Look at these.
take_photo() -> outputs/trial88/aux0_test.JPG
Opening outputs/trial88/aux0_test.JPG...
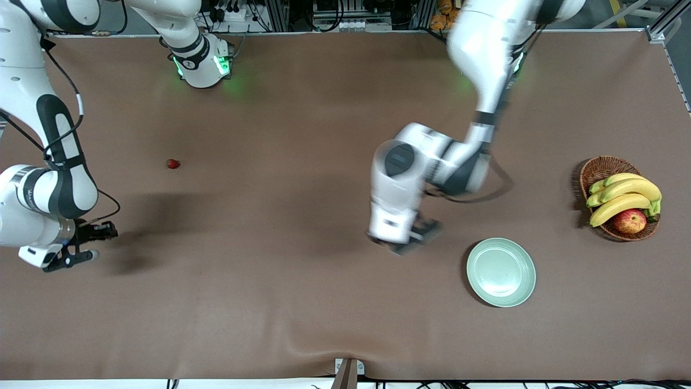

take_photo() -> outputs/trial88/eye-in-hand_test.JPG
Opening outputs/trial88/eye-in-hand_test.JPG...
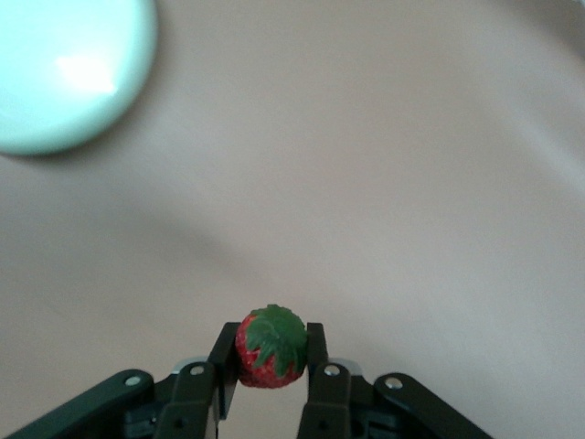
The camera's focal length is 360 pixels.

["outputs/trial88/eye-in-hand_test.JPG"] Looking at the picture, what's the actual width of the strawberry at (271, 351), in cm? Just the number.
2.7
